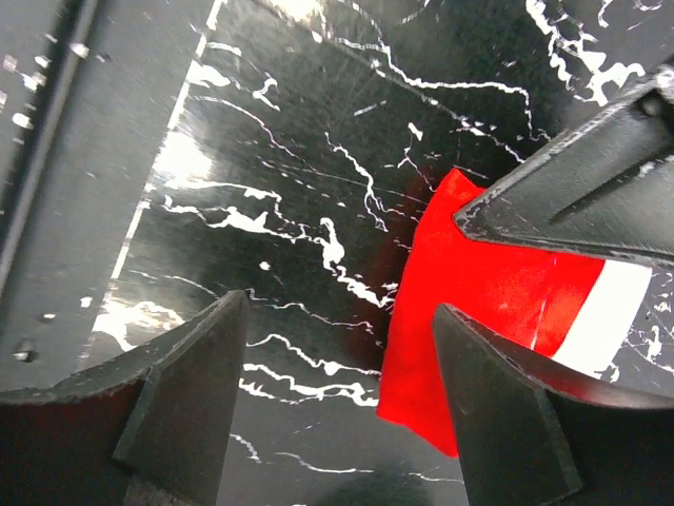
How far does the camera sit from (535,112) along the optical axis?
188 mm

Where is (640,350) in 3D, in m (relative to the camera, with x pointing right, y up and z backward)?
(0.179, -0.055, -0.243)

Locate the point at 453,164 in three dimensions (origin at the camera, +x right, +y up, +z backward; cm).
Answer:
(5.0, 4.2, -18.5)

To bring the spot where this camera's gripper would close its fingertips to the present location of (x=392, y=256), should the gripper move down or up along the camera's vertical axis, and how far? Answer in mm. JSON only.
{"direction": "up", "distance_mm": 20}

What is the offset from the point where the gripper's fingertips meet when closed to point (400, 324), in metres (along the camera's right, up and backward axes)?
(0.027, -0.009, -0.026)

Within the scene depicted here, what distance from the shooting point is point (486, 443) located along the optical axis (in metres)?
0.094

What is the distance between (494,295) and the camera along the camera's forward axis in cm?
16.6

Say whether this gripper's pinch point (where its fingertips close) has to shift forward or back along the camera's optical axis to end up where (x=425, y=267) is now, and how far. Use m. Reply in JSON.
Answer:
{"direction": "forward", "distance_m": 0.024}

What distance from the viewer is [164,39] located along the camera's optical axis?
0.155 meters

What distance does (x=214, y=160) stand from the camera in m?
0.161

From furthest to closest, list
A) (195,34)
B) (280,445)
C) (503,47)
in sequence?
(280,445)
(503,47)
(195,34)

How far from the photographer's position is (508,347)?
0.319ft

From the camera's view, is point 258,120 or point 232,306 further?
point 258,120

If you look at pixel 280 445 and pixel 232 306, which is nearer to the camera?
pixel 232 306

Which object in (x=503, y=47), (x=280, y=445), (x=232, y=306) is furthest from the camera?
(x=280, y=445)

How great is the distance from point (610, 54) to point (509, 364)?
0.180m

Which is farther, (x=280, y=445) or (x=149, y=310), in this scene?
(x=280, y=445)

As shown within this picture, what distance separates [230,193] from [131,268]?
4.9cm

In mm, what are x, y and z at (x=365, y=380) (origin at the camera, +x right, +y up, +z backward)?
(12, -60, -202)

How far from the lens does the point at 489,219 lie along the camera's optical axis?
0.521 ft

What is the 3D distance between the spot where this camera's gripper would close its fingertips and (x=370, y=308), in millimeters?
47

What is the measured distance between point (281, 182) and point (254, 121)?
0.026 meters

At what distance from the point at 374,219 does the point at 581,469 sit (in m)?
0.134

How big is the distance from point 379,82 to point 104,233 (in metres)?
0.130

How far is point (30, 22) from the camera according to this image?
0.135m

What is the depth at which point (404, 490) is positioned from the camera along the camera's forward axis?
8.91 inches

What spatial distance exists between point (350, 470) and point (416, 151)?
0.536ft
